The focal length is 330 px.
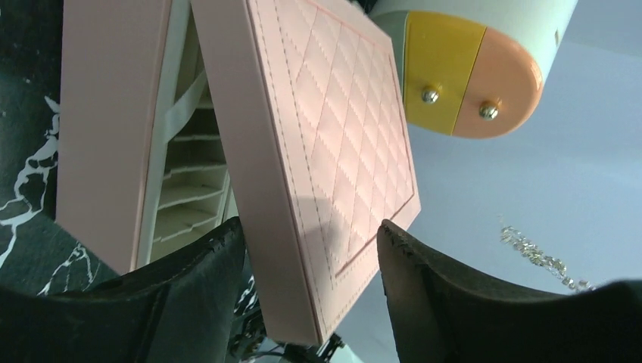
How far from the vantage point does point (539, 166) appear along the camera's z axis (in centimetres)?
73.7

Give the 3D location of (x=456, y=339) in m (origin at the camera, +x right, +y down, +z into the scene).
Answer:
(0.028, 0.031, 0.065)

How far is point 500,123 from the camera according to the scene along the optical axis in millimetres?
425

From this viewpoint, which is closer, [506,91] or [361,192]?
[361,192]

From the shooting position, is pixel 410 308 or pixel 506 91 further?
pixel 506 91

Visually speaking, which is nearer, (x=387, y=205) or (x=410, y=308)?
(x=410, y=308)

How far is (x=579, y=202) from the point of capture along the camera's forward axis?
709 millimetres

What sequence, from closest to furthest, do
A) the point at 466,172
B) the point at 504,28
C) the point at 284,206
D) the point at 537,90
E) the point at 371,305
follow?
the point at 284,206
the point at 504,28
the point at 537,90
the point at 466,172
the point at 371,305

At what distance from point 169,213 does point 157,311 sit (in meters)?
0.154

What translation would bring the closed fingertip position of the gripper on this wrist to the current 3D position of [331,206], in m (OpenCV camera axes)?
(0.010, -0.008, 0.000)

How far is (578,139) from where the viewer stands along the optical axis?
71.1cm

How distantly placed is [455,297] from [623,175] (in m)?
0.874

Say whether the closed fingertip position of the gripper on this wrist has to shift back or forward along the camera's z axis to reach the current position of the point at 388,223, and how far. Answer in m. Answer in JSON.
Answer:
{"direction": "back", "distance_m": 0.018}

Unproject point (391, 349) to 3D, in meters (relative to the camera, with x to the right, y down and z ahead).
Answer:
(0.202, 0.436, 0.863)

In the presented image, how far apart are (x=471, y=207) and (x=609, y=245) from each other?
279 millimetres

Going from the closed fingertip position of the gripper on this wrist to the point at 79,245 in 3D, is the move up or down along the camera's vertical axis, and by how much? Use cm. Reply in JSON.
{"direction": "down", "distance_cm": 2.7}

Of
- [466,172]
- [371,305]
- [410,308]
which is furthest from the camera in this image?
[371,305]

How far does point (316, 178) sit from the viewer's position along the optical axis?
14.2 centimetres

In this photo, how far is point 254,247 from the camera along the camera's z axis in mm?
133

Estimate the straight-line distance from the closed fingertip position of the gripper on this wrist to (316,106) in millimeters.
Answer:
54

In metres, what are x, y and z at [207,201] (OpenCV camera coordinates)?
(-0.074, 0.011, 0.224)

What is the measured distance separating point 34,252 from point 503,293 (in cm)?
26.3

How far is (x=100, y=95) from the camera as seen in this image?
16.5cm

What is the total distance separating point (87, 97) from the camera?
0.169 meters

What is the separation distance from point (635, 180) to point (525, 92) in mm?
542

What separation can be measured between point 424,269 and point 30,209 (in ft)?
0.755

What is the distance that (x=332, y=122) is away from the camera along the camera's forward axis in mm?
164
